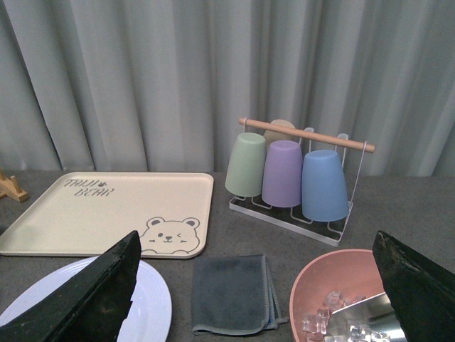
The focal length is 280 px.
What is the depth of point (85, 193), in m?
0.67
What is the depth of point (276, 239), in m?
0.53
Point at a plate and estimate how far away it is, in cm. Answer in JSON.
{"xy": [149, 317], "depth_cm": 36.9}
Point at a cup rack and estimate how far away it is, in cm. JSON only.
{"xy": [329, 233], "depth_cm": 52.9}
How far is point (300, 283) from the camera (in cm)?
33.4
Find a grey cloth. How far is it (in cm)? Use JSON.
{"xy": [234, 302], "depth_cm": 40.5}
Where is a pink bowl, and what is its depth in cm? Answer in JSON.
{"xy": [348, 271], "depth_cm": 37.5}
